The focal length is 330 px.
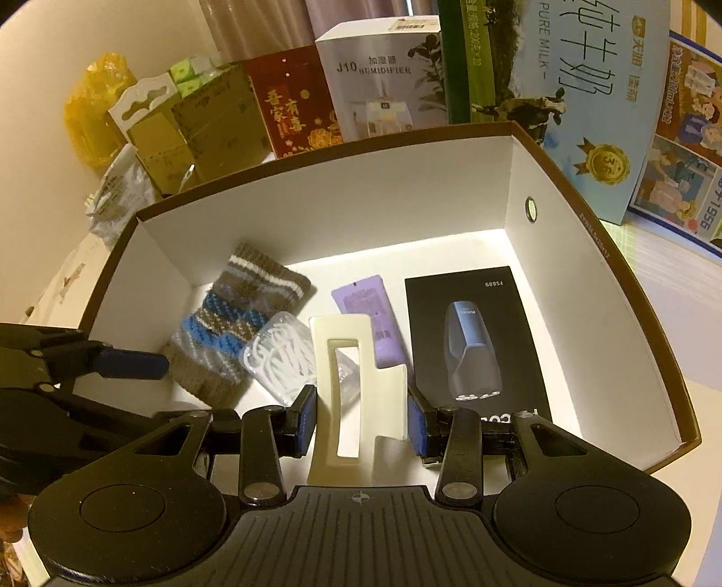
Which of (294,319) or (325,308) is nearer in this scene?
(294,319)

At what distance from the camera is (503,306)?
8.24 inches

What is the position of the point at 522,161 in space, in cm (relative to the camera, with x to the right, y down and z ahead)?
(12.4, -11.5, 22.0)

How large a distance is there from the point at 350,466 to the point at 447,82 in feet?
1.04

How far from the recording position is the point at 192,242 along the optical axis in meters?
0.29

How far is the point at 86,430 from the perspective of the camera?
0.09 m

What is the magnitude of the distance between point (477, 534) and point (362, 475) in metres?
0.09

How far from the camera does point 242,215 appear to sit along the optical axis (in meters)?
0.27

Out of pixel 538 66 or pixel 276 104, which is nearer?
pixel 538 66

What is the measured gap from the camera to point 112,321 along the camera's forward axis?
217 millimetres

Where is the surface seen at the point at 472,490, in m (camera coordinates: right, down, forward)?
(0.022, 0.035, 0.058)

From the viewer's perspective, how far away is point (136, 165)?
31.27 inches

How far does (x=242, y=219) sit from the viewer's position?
27.6cm

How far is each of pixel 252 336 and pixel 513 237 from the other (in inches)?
9.64

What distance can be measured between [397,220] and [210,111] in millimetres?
955

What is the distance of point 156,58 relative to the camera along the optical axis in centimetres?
103.2

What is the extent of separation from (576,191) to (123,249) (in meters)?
0.34

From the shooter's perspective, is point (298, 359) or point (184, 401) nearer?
point (298, 359)

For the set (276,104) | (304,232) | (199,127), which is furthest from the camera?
(199,127)

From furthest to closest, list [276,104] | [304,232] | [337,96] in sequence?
[276,104] > [337,96] > [304,232]

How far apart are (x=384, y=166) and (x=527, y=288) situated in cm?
15.6

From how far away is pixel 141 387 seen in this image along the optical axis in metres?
0.24

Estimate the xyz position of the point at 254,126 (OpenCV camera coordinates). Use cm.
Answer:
(-40.0, -69.6, 108.7)
